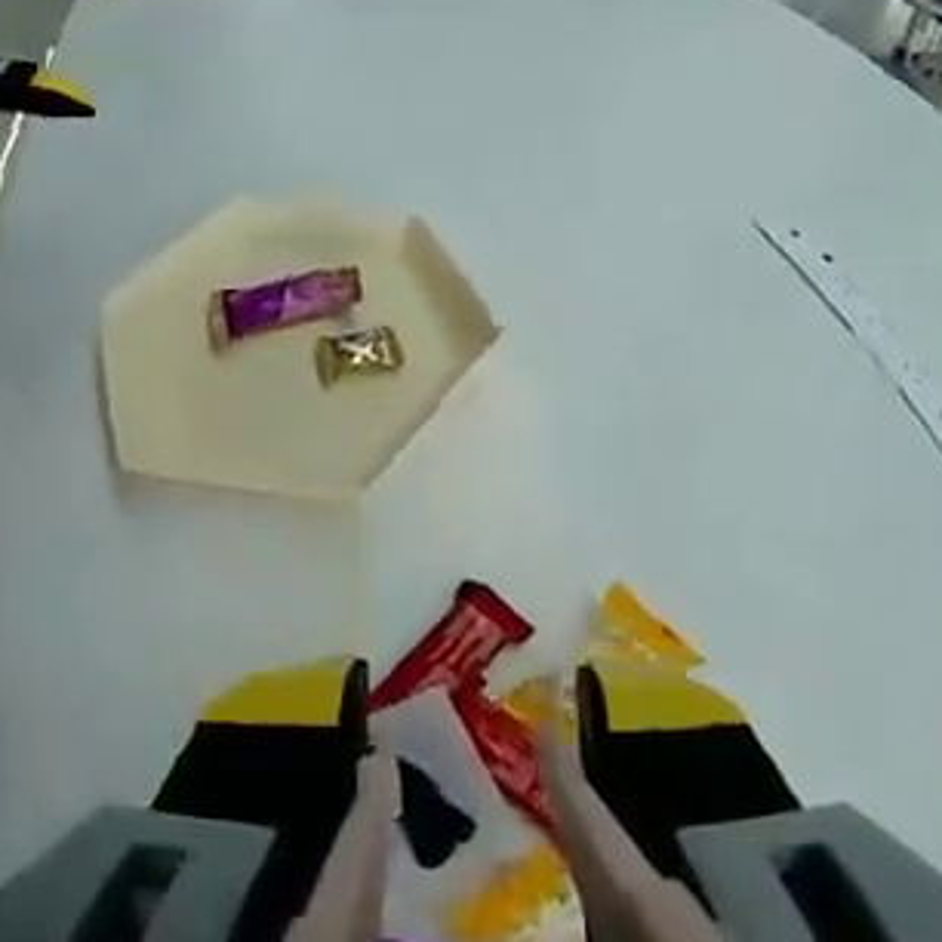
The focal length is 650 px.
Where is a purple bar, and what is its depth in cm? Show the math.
Location: (281, 300)
Endpoints: (222, 317), (360, 284)
Apparent span = √((360 - 222)² + (317 - 284)²) = 142 px
True span ≈ 7.9 cm
Distance from the camera = focal length · true span / apparent span = 650 · 7.9 / 142 = 36.2 cm
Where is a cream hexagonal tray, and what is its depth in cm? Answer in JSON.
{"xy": [198, 438], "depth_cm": 30.5}
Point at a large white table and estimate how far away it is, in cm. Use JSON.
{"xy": [737, 192], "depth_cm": 49.8}
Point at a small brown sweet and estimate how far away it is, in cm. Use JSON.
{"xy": [358, 355], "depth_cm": 33.6}
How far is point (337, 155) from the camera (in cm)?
47.4
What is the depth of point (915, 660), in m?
0.260
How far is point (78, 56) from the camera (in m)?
0.600
